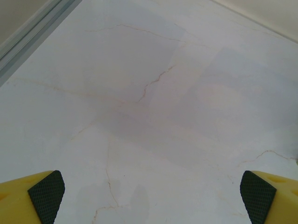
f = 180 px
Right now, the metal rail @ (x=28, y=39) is 34.0 centimeters from the gripper tips.
